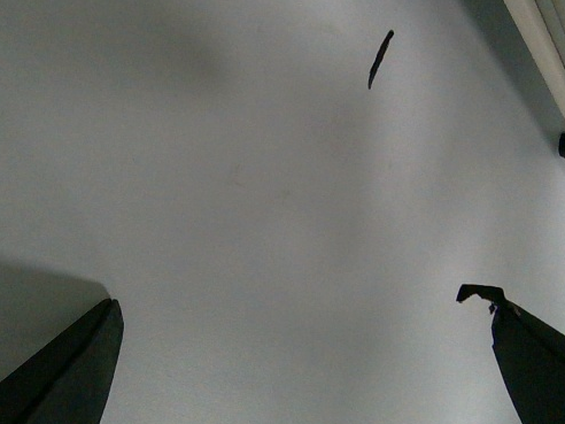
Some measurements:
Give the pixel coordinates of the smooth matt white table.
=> <233, 212>
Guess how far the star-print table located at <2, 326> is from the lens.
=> I can't see the star-print table here.
